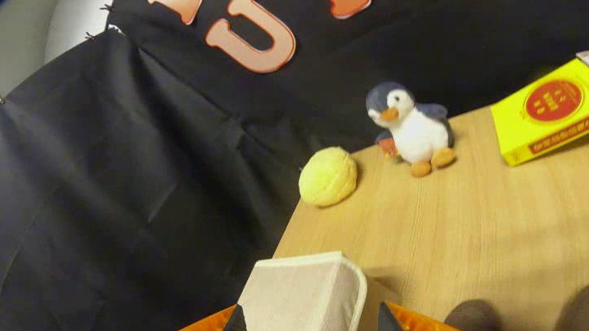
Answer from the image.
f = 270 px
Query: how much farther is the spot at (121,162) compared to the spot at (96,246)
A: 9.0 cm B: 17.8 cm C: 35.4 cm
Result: B
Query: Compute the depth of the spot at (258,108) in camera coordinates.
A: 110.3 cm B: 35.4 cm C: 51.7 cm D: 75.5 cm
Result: A
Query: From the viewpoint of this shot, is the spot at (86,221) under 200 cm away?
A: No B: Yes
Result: B
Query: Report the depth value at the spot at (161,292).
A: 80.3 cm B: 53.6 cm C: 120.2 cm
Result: A
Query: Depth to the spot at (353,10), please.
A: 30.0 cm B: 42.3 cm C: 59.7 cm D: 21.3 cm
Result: C
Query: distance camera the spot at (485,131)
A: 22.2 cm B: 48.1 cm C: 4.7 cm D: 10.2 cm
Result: B
